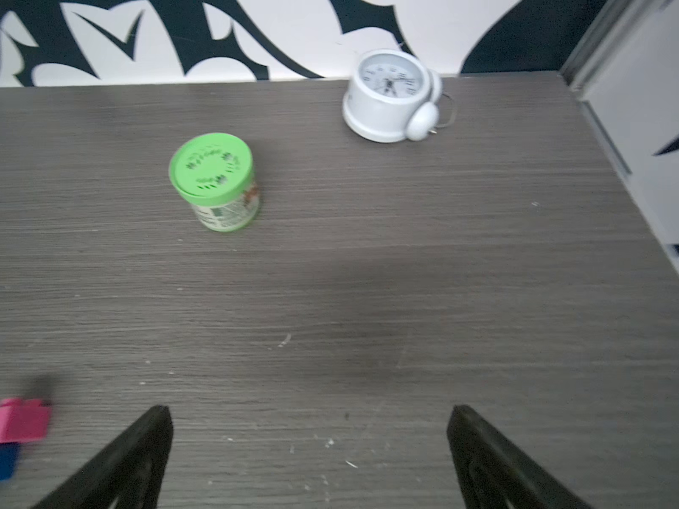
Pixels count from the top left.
**Question:** Depth estimate for the point at (597, 370), please. [millimetres]
**Answer:** ~226 millimetres

**Question:** What's the range from the camera to the point at (390, 20), in millimetres?
**Answer:** ~349 millimetres

**Question:** Which would the camera see as farther away: the point at (225, 429) or the point at (460, 244)?
**Answer:** the point at (460, 244)

**Question:** Say the depth of the point at (427, 145). [millimetres]
**Answer:** ~334 millimetres

